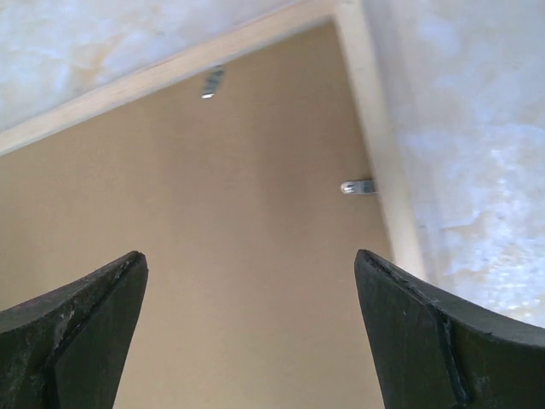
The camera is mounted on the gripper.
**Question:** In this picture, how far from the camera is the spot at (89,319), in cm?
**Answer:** Roughly 9.6 cm.

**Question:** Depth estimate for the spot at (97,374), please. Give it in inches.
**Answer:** Around 4.0 in.

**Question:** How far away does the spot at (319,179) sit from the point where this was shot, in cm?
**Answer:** Maybe 23.7 cm.

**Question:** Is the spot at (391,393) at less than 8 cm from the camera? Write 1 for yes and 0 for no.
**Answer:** 0

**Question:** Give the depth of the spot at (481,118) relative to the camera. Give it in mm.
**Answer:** The depth is 203 mm.

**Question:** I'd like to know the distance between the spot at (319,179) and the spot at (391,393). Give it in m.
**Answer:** It comes to 0.145 m.

